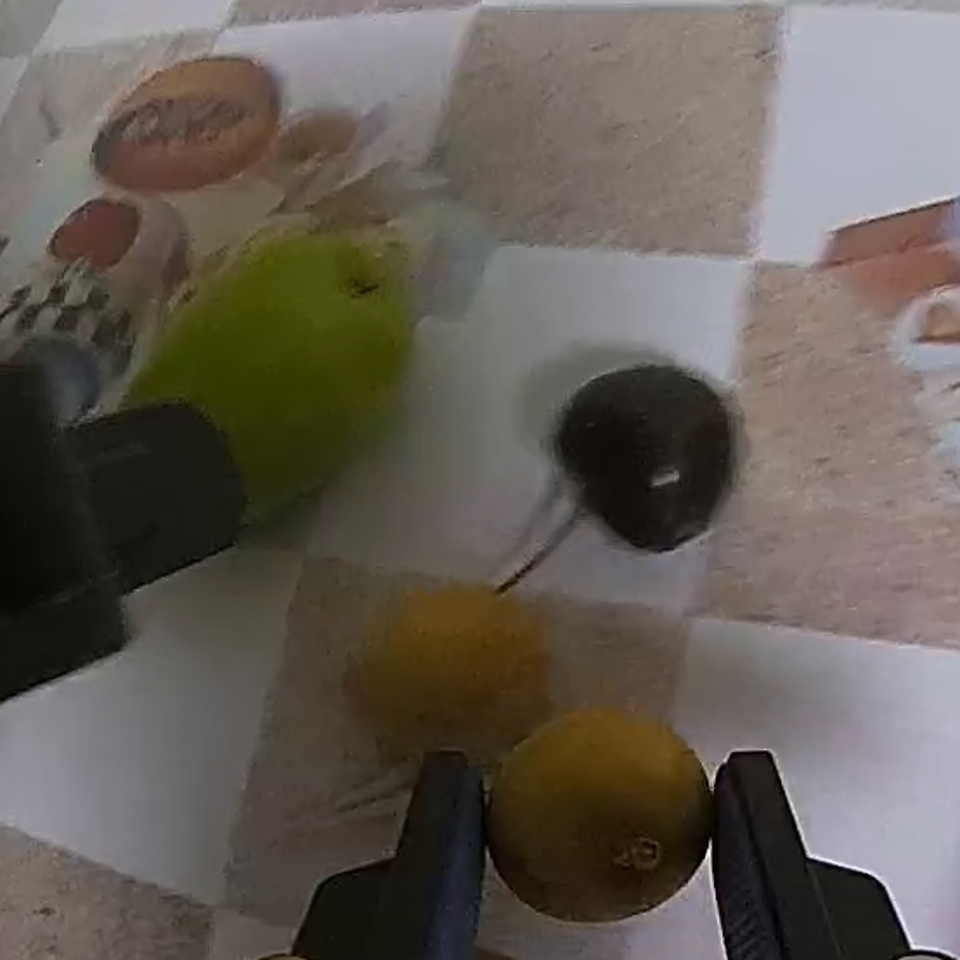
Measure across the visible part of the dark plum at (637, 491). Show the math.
Physical span ~ 2.5 cm
Edges: (550, 463), (716, 517)
Span in pixels = sqrt((716 - 550)**2 + (517 - 463)**2) = 175 px
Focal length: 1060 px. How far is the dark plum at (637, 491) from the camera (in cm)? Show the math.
Depth = focal length * physical span / span in pixels = 1060 * 2.5 / 175 = 15.1 cm
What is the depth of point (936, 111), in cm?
17.5
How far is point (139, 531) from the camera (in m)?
0.105
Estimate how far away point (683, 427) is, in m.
0.148
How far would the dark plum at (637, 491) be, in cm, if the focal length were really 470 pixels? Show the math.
Depth = focal length * physical span / span in pixels = 470 * 2.5 / 175 = 6.7 cm
